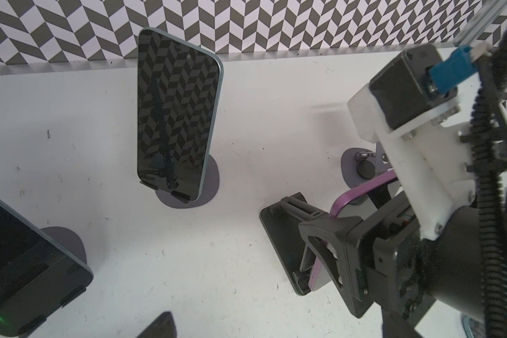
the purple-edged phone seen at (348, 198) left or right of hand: Right
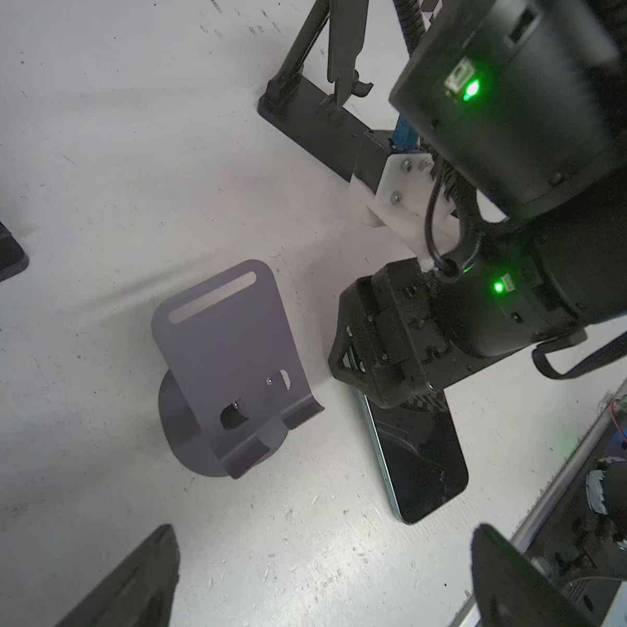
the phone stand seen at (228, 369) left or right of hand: Left
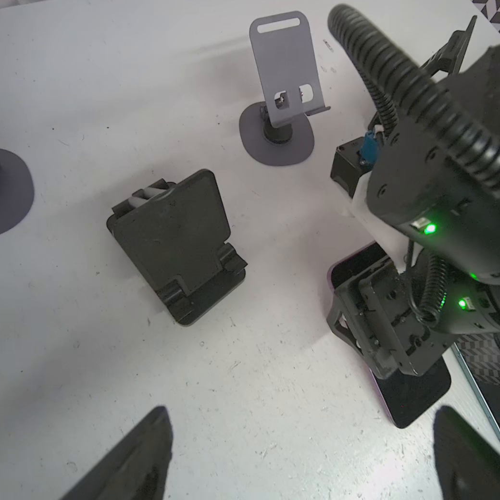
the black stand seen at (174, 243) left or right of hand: Left
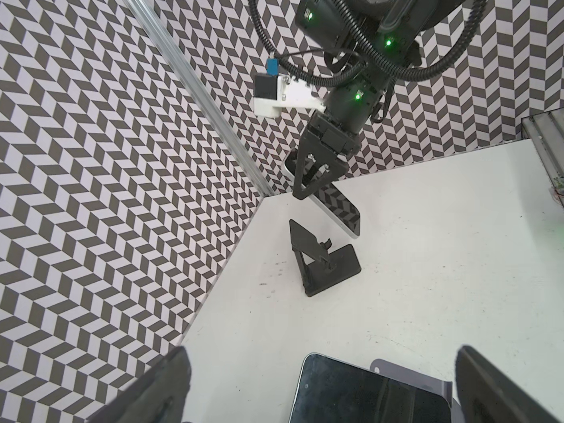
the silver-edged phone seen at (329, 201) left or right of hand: Right
